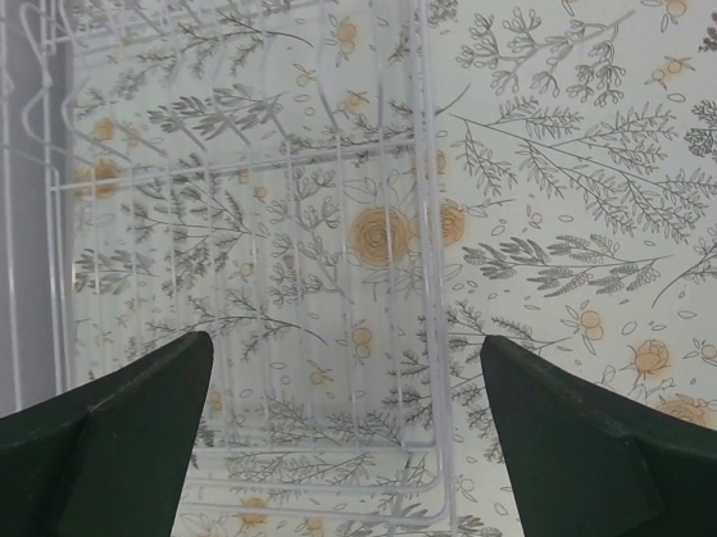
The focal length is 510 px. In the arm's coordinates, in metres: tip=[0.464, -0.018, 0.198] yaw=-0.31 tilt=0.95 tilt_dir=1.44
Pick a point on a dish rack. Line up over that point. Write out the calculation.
Dish rack: at (241, 192)
Going straight down, the gripper lands at: (415, 326)
Error right in the picture ≈ -0.122 m
Error up in the picture ≈ 0.092 m
Picture right, in the arm's axes = (cos(yaw), sin(yaw)) = (cos(-0.31), sin(-0.31)) = (0.952, -0.305)
Picture up, in the arm's axes = (-sin(yaw), cos(yaw)) = (0.305, 0.952)
Move = error right × picture right + error up × picture up = -0.122 × (0.952, -0.305) + 0.092 × (0.305, 0.952) = (-0.088, 0.125) m
Target = tip + move = (0.464, -0.018) + (-0.088, 0.125) = (0.376, 0.107) m
Length of the move = √((-0.088)² + 0.125²) = 0.153 m
Lined up before moving (within 0.02 m)? 0.153 ≥ 0.02, so no
